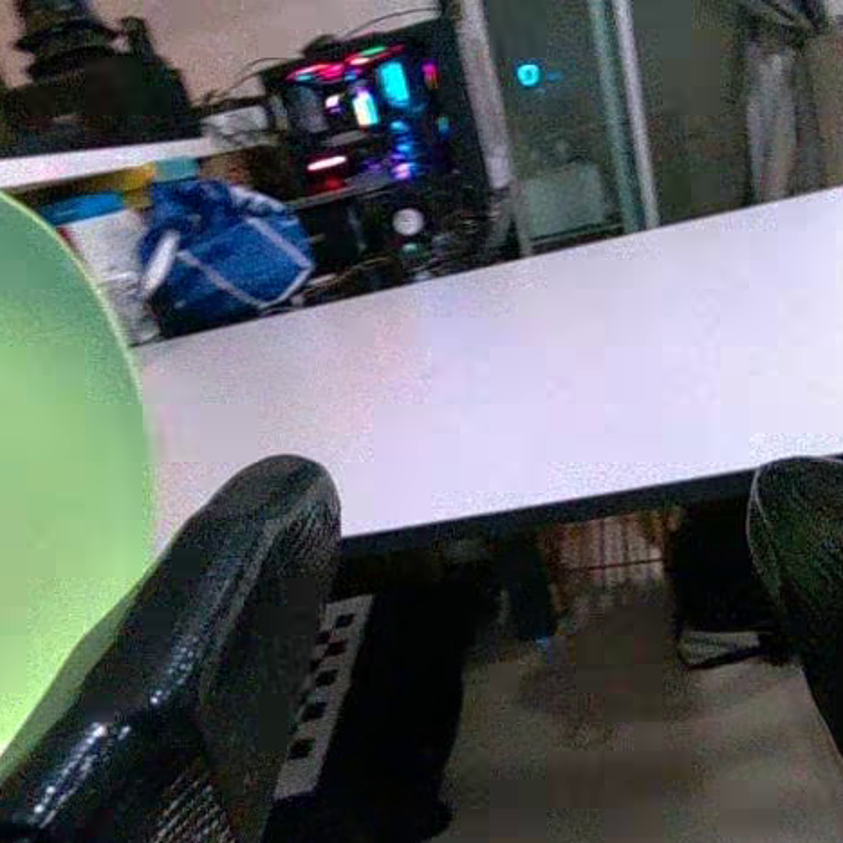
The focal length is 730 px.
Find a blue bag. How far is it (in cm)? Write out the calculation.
Position in the image: (226, 257)
Opposite edges: (144, 265), (303, 229)
Size in pixels = √((303 - 144)² + (265 - 229)²) = 163 px
True size ≈ 25.9 cm
Depth = focal length · true size / size in pixels = 730 · 25.9 / 163 = 116.0 cm
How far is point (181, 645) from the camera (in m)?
0.060
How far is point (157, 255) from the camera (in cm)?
115.7
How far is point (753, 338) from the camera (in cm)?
51.8
